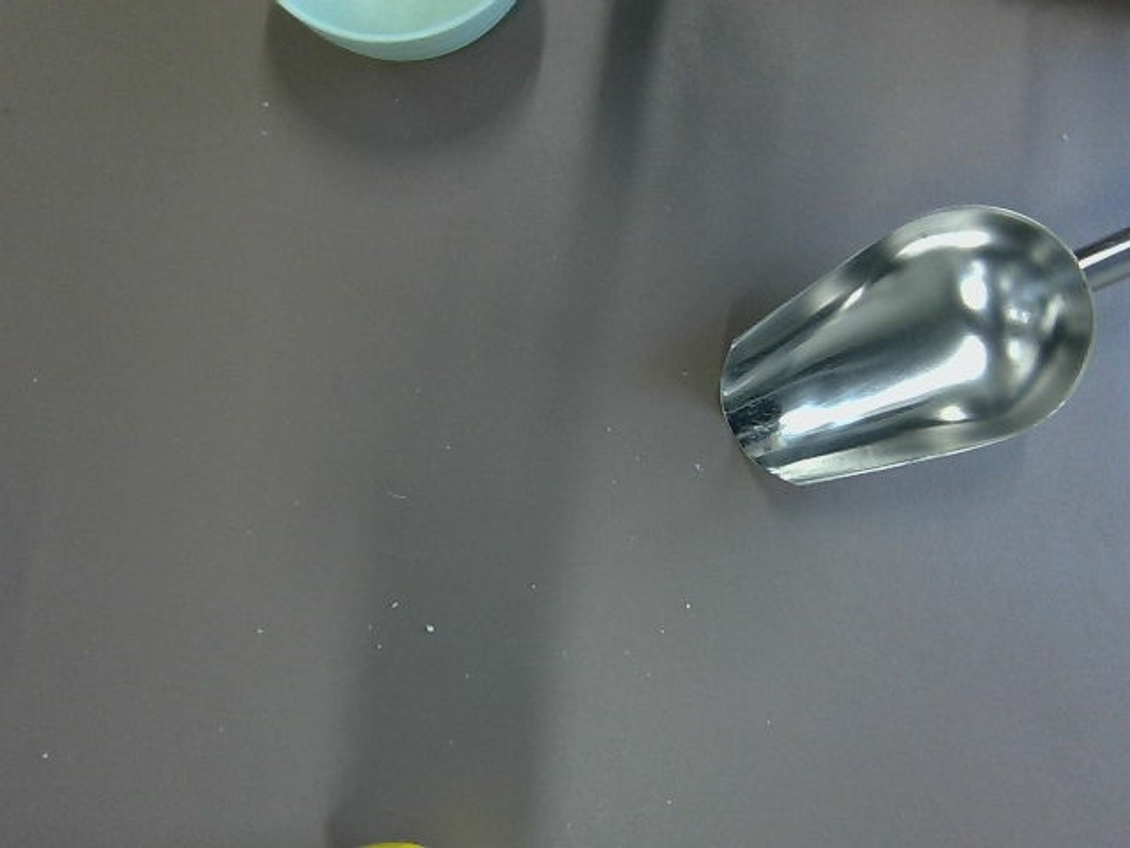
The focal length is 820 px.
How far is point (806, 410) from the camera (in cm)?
34.9
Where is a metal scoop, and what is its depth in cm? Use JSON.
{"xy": [947, 336], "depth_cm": 33.5}
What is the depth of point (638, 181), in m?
0.38
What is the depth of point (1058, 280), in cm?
33.2
